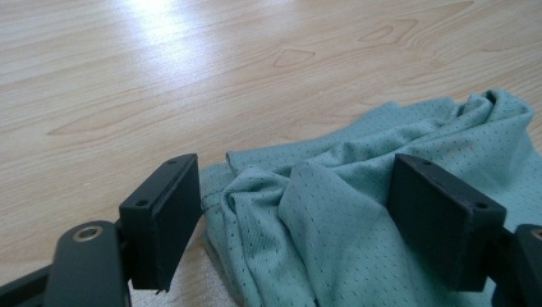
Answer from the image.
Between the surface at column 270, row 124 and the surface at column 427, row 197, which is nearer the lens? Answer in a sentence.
Depth-wise, of the surface at column 427, row 197 and the surface at column 270, row 124, the nearer is the surface at column 427, row 197.
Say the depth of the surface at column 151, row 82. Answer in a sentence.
The depth of the surface at column 151, row 82 is 16.0 cm.
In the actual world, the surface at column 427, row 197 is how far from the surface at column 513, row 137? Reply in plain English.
Straight-line distance, the surface at column 427, row 197 to the surface at column 513, row 137: 6.0 cm.
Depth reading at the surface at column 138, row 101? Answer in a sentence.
The image puts the surface at column 138, row 101 at a depth of 15.1 cm.
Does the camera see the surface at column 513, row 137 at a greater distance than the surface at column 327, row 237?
yes
